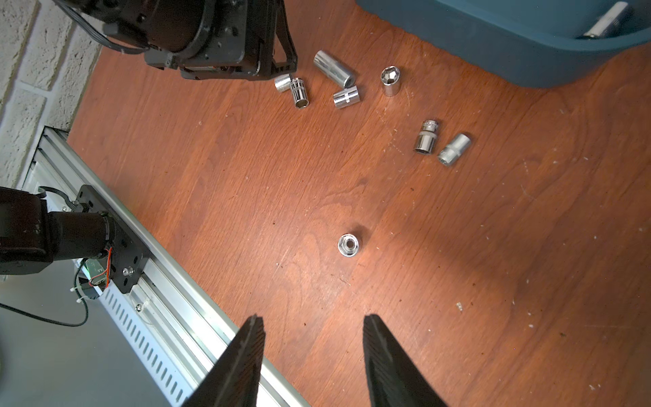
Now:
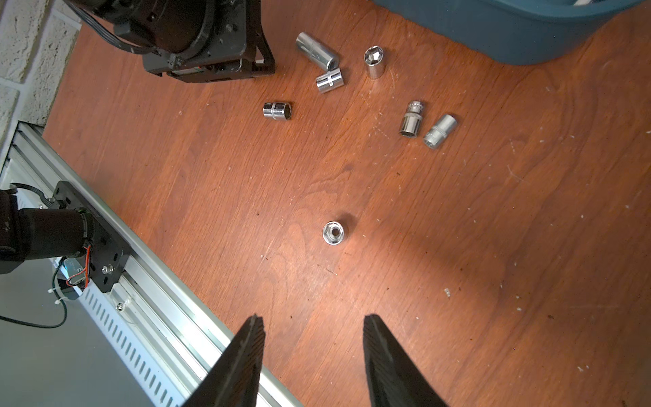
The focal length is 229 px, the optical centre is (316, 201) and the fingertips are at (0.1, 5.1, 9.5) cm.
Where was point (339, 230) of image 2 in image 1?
[353, 242]
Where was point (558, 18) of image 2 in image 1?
[570, 50]
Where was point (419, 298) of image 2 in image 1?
[432, 311]
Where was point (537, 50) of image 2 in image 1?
[551, 76]
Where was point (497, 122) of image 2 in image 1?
[511, 142]
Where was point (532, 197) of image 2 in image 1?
[545, 217]
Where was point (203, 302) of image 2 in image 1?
[219, 306]
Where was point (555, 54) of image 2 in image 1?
[569, 79]
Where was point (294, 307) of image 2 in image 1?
[307, 314]
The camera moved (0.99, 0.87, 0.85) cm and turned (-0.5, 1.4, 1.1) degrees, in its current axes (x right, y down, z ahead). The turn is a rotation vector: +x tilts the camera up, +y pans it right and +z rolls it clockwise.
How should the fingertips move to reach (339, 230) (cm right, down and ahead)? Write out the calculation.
Match in image 1: (353, 242)
Lens distortion: small
Corrected for the turn = (353, 242) rotated by (0.5, -1.4, -1.1) degrees = (348, 239)
Disparity in x = 348 - 339 = 9 px, too small to triangulate
Depth by eye ≈ 20.5 cm
Right of the camera ≈ 2.0 cm
Down from the camera ≈ 2.4 cm
From the fingertips = (right, down, depth) - fingertips = (2.0, 2.4, 20.5) - (0.1, 5.1, 9.5) = (1.9, -2.7, 11.0) cm
Is that point where the fingertips would close? no
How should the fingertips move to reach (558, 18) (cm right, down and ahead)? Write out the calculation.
Match in image 1: (570, 50)
Lens distortion: small
Corrected for the turn = (570, 50) rotated by (0.5, -1.4, -1.1) degrees = (556, 46)
Disparity in y = 46 - 18 = 28 px
Pixels from centre = 46 - 201 = -155 px
Depth = (focal length · move down - pixels from centre · move ahead) / disparity = (229 · 0.87 - (-155) · 0.85) / 28 = (199.23 - (-131.75)) / 28 = 330.98 / 28 = 11.8 cm
Right of the camera ≈ 12.6 cm
Down from the camera ≈ -8.8 cm
From the fingertips = (right, down, depth) - fingertips = (12.6, -8.8, 11.8) - (0.1, 5.1, 9.5) = (12.5, -13.9, 2.3) cm
Is that point where the fingertips would close? no
